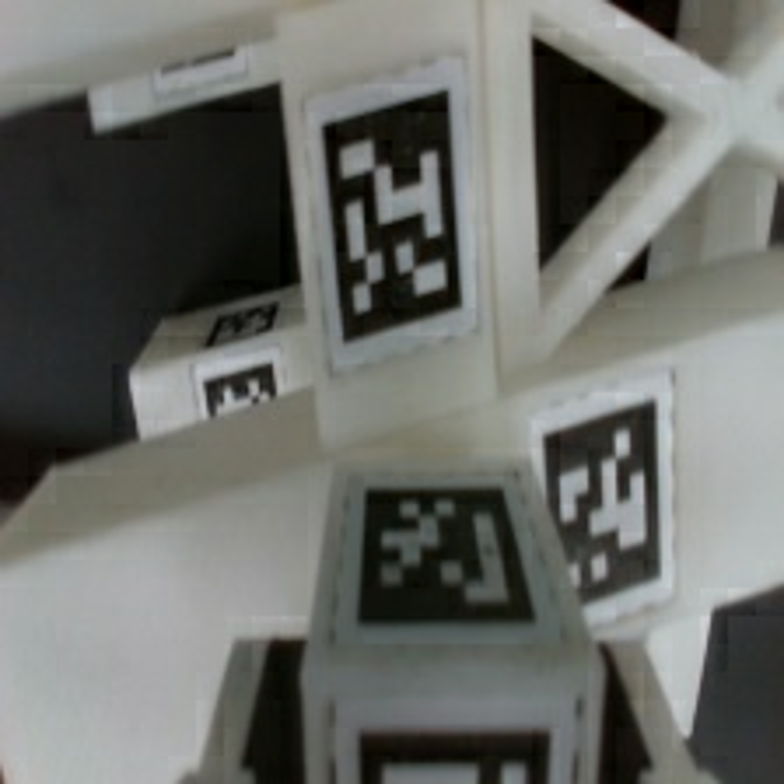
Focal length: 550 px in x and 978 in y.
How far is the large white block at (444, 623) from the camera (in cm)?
6.1
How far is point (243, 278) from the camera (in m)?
0.183
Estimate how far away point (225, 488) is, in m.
0.091
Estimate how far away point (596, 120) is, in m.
0.180
